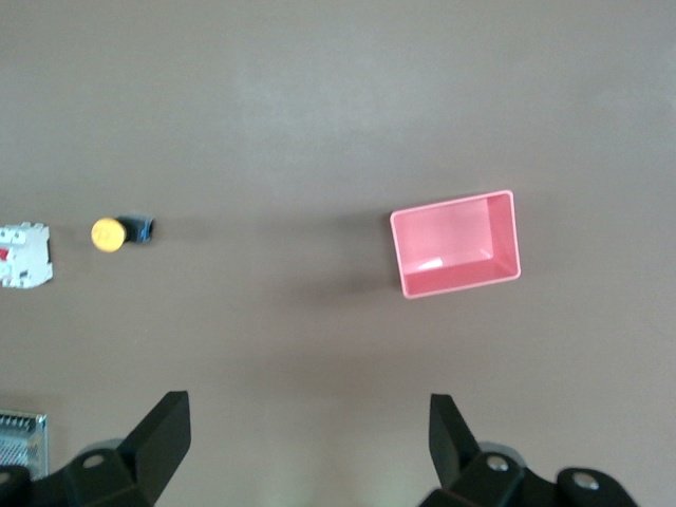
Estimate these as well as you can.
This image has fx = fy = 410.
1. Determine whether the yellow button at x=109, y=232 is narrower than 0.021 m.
Nope.
